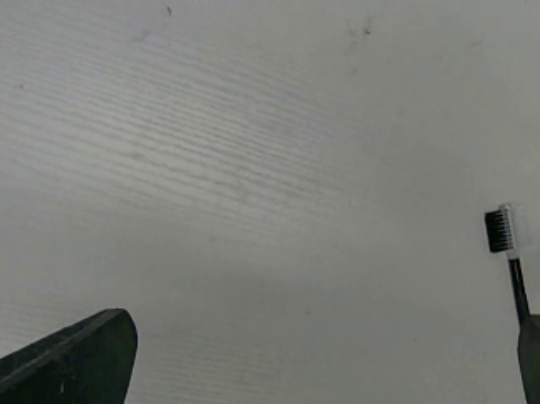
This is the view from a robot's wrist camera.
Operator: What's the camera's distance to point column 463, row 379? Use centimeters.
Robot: approx. 33.6 cm
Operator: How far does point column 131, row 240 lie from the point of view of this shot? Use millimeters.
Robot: approx. 310 mm
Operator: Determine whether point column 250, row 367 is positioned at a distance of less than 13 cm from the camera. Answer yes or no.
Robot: no
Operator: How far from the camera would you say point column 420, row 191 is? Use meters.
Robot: approx. 0.331 m
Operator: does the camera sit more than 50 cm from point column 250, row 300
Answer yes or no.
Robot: no
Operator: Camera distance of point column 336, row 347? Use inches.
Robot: approx. 12.8 in
